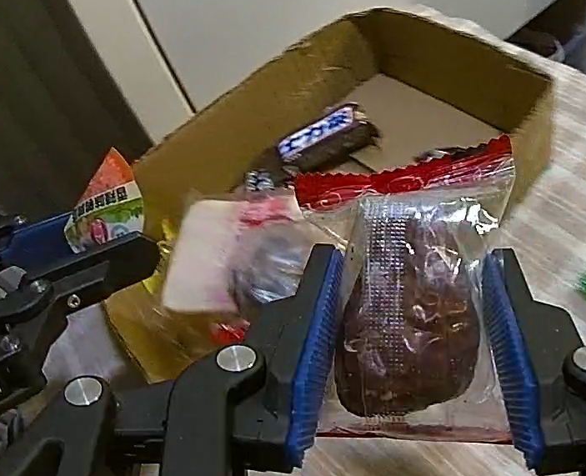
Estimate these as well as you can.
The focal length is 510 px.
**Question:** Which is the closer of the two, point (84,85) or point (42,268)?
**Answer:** point (42,268)

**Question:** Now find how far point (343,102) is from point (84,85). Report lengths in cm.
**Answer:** about 24.9 centimetres

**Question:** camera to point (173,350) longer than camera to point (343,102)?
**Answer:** no

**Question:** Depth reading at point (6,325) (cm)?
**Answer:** about 14.4 centimetres

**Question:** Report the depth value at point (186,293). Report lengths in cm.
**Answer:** about 27.3 centimetres

